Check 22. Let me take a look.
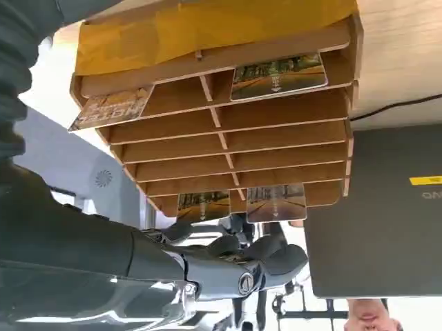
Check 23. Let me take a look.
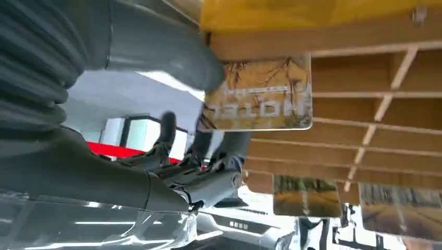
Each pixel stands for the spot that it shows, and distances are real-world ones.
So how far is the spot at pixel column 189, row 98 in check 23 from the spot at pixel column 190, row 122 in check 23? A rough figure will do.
Taking depth into account, the spot at pixel column 189, row 98 in check 23 and the spot at pixel column 190, row 122 in check 23 are 108 cm apart.
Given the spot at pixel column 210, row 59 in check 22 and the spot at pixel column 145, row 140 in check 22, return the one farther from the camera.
Comparing the spot at pixel column 145, row 140 in check 22 and the spot at pixel column 210, row 59 in check 22, the more distant object is the spot at pixel column 145, row 140 in check 22.
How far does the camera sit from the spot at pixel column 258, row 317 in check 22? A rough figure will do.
The z-distance from the camera to the spot at pixel column 258, row 317 in check 22 is 191 cm.
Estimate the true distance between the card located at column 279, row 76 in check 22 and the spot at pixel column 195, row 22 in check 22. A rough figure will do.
The straight-line distance between the card located at column 279, row 76 in check 22 and the spot at pixel column 195, row 22 in check 22 is 8 cm.
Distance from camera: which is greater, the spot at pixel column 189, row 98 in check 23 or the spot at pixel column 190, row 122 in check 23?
Measured from the camera, the farther of the spot at pixel column 189, row 98 in check 23 and the spot at pixel column 190, row 122 in check 23 is the spot at pixel column 190, row 122 in check 23.
